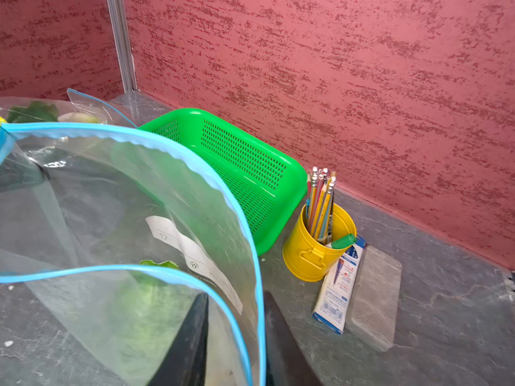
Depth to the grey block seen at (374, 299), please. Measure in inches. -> 15.3in.
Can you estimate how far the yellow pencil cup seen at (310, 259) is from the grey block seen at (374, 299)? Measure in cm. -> 12.7cm.
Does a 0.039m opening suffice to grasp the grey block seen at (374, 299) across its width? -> Nope.
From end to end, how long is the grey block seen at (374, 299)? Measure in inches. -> 6.3in.
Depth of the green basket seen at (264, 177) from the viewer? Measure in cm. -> 56.0cm.
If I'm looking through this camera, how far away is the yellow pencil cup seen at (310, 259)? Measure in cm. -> 38.7cm.
